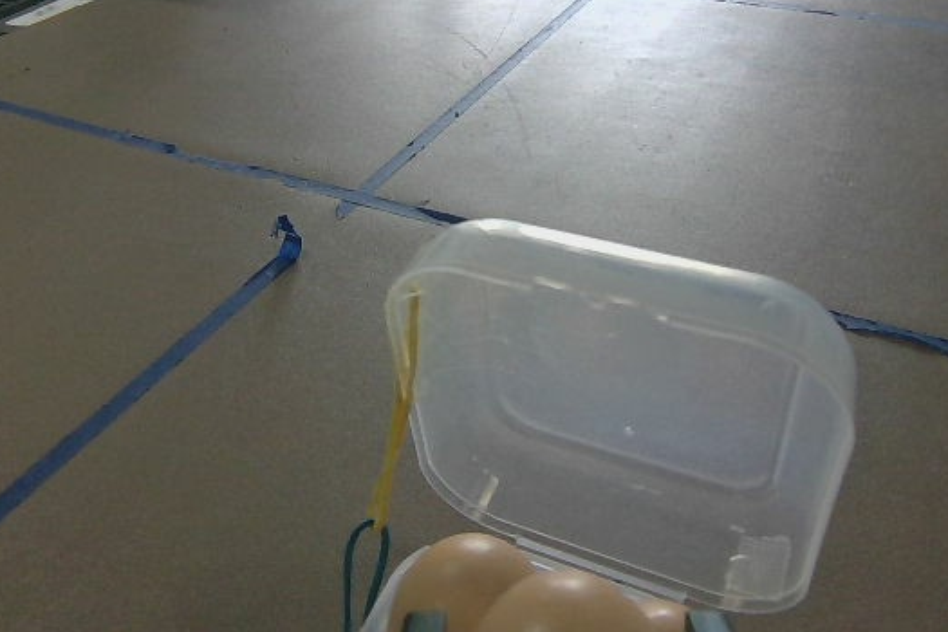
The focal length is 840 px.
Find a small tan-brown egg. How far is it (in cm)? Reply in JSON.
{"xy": [553, 602], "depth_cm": 16.4}
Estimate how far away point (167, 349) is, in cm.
36.1
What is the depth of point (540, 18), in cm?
70.0
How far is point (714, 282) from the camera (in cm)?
17.2
